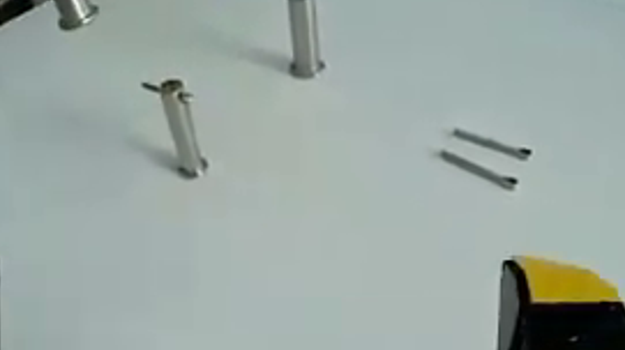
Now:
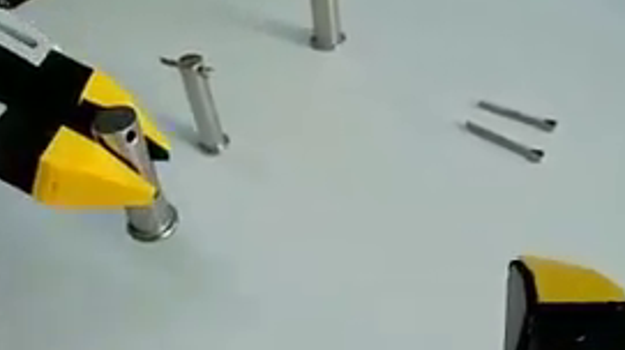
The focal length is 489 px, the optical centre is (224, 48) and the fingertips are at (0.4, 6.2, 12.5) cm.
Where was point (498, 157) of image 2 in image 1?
[473, 185]
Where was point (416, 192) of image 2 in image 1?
[391, 218]
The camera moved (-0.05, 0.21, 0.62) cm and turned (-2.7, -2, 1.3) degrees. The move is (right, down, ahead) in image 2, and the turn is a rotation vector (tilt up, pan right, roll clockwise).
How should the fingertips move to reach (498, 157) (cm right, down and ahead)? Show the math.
In image 1: (473, 185)
Lens distortion: too large to triangulate
Depth by eye ≈ 23.1 cm
Right of the camera ≈ 14.9 cm
Down from the camera ≈ 5.9 cm
From the fingertips = (right, down, depth) - fingertips = (14.9, 5.9, 23.1) - (0.4, 6.2, 12.5) = (14.5, -0.3, 10.6) cm
Would the fingertips close on that exact spot? no
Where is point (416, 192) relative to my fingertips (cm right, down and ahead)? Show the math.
In image 1: (391, 218)
Lens distortion: too large to triangulate
Depth by eye ≈ 22.8 cm
Right of the camera ≈ 9.7 cm
Down from the camera ≈ 7.3 cm
From the fingertips = (right, down, depth) - fingertips = (9.7, 7.3, 22.8) - (0.4, 6.2, 12.5) = (9.3, 1.1, 10.3) cm
Would the fingertips close on that exact spot? no
